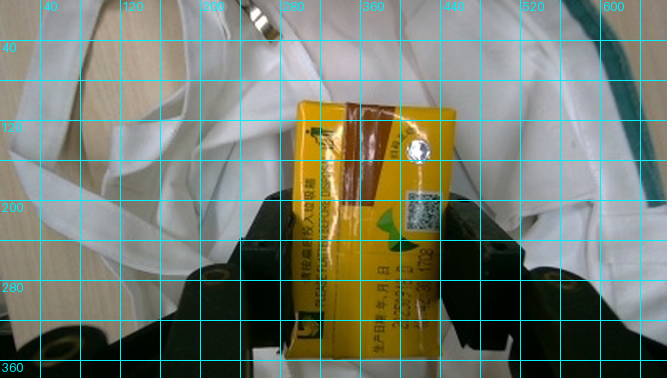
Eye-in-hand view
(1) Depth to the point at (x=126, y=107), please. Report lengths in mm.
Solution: Around 218 mm.
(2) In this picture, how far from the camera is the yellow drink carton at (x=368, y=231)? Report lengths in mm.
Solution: Around 76 mm.
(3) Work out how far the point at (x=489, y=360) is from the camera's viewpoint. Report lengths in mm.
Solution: Around 194 mm.
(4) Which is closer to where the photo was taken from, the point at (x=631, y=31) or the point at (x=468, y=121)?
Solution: The point at (x=468, y=121).
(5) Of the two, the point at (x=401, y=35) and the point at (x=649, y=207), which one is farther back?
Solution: The point at (x=401, y=35).
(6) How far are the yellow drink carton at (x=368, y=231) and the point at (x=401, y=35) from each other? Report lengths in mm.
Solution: Around 180 mm.
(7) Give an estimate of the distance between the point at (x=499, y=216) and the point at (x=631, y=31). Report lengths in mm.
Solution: Around 186 mm.
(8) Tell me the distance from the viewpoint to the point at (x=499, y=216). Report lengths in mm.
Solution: Around 193 mm.
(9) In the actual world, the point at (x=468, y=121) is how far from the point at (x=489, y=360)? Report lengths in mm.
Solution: Around 134 mm.
